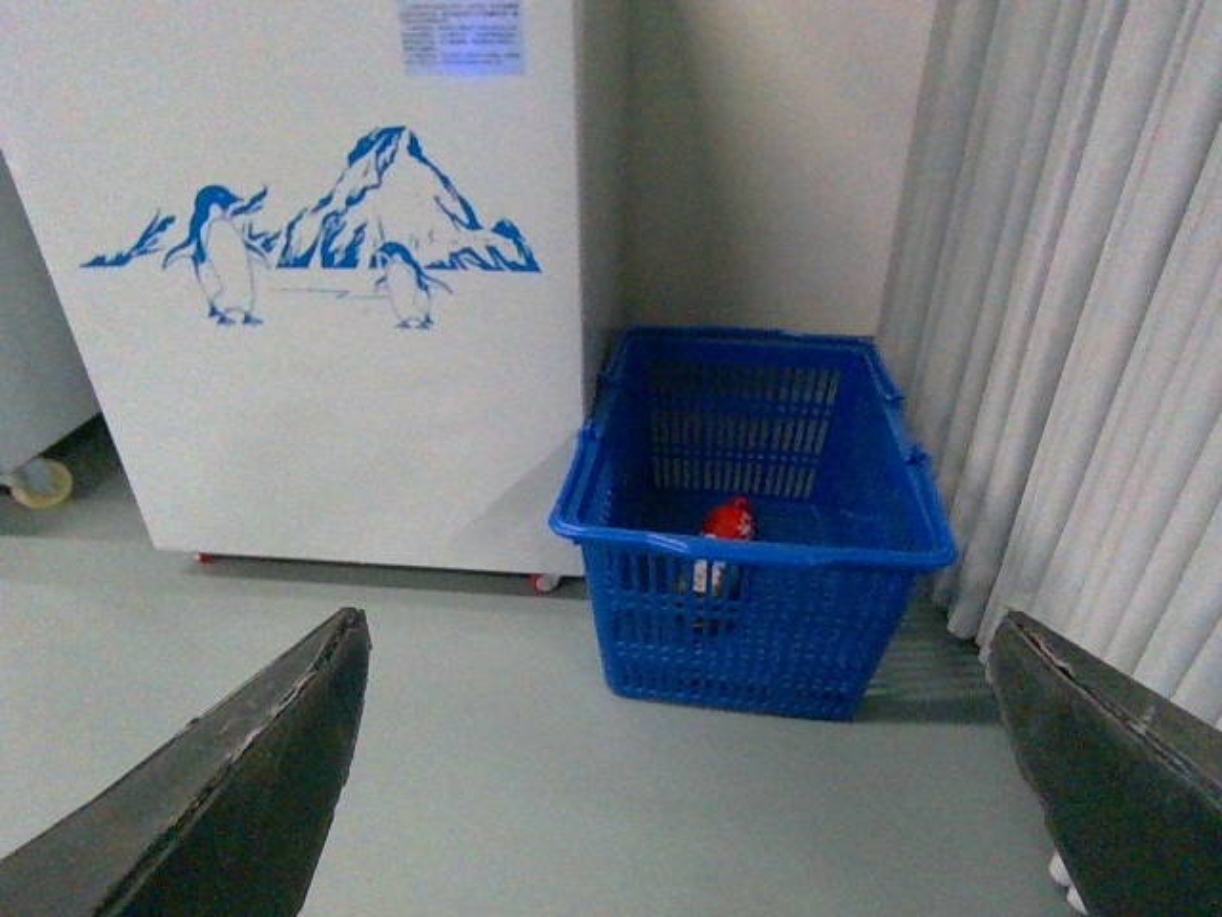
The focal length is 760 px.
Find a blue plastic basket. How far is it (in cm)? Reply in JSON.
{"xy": [736, 619], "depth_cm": 71.1}
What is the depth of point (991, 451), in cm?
75.2
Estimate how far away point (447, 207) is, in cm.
65.8
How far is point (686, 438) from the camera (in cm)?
102.2
